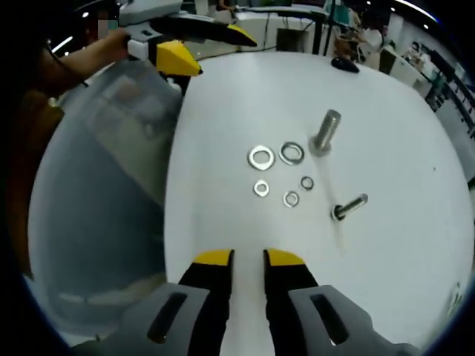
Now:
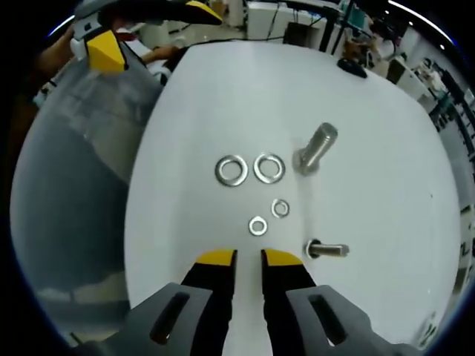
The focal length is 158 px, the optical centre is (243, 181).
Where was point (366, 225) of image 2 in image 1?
[377, 192]
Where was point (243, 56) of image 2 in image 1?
[248, 66]
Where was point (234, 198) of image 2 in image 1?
[267, 179]
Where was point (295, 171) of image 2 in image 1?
[312, 154]
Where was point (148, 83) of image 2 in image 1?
[171, 94]
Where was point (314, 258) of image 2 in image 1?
[341, 220]
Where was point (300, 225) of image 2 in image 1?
[324, 195]
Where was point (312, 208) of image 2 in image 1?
[330, 181]
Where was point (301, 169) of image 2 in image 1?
[317, 151]
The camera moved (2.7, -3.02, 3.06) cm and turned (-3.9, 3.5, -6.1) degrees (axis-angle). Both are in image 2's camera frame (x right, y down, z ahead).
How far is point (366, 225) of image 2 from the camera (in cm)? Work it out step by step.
In image 1: (377, 192)
Lens distortion: too large to triangulate
Depth: about 14.6 cm
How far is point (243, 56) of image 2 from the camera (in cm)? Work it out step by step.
In image 1: (248, 66)
Lens distortion: too large to triangulate
Depth: about 27.0 cm
